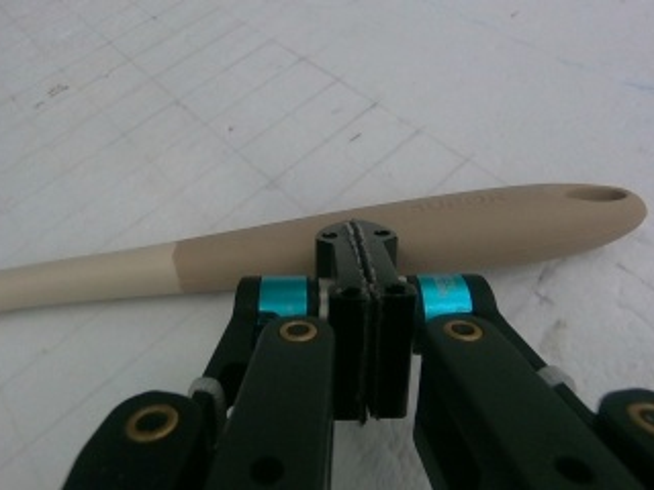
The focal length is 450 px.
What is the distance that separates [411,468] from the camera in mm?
96

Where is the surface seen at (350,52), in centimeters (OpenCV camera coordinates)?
(0.9, -7.5, 17.4)

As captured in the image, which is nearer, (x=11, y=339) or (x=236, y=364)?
(x=236, y=364)

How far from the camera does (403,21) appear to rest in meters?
0.181

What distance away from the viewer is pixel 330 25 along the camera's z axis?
0.184 metres

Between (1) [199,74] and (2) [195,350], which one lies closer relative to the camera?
(2) [195,350]

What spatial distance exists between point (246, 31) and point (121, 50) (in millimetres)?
55

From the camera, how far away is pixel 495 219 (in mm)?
99

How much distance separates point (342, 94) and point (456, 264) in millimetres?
87

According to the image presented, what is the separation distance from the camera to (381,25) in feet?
0.593

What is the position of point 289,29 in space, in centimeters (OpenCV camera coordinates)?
(-1.6, -9.0, 18.5)

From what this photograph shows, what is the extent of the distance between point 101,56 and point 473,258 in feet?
0.586

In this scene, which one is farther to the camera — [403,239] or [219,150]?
[219,150]

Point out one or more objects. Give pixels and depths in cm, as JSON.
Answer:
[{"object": "handle", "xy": [444, 231], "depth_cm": 9.9}]

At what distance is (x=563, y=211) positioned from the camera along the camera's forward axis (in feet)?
0.320

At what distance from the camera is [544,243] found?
9.8cm

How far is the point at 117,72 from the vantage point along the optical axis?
0.181m

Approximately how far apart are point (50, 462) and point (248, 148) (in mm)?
106
